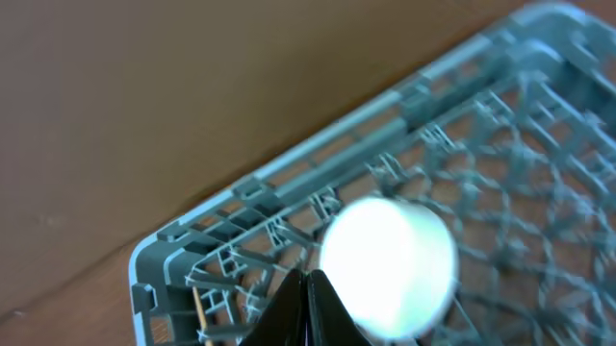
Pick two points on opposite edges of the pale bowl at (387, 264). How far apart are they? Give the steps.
Real size ≈ 11.3 cm
Opposite edges: (352, 201), (434, 324)
Apparent size = √((434 - 352)² + (324 - 201)²) = 148 px
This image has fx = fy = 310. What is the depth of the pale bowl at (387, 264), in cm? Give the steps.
Depth = focal length · real size / apparent size = 310 · 11.3 / 148 = 23.7 cm
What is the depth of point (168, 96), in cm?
29.8
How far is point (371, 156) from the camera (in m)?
0.354
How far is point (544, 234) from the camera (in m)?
0.288
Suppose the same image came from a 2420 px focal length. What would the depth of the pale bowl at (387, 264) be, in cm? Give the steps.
Depth = focal length · real size / apparent size = 2420 · 11.3 / 148 = 184.8 cm
